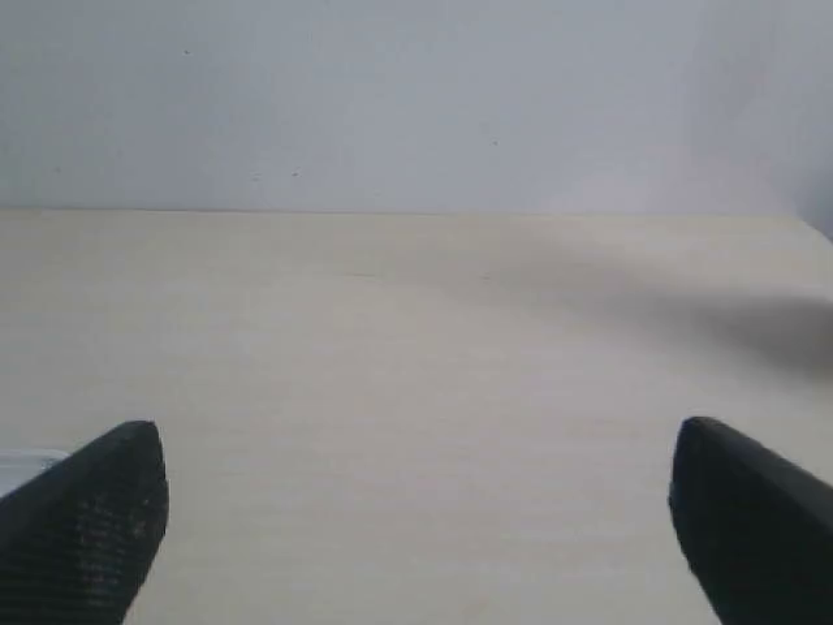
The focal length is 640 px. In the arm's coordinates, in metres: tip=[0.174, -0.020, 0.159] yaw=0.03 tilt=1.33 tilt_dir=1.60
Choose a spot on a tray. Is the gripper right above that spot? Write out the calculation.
Tray: at (25, 460)
Going straight down, the gripper lands: below the picture
Offset right in the picture: about -0.216 m
Offset up in the picture: about 0.170 m
Picture right, in the arm's axes = (cos(yaw), sin(yaw)) = (cos(0.03), sin(0.03)) = (1.000, 0.030)
Picture up, in the arm's axes = (-sin(yaw), cos(yaw)) = (-0.030, 1.000)
Move = offset right * picture right + offset up * picture up = -0.216 * (1.000, 0.030) + 0.170 * (-0.030, 1.000) = (-0.221, 0.164) m
Target = tip + move = (0.174, -0.020) + (-0.221, 0.164) = (-0.047, 0.144) m
Distance to move = sqrt((-0.221)^2 + 0.164^2) = 0.275 m
Lined up (within 0.02 m)? 0.275 >= 0.02, so no
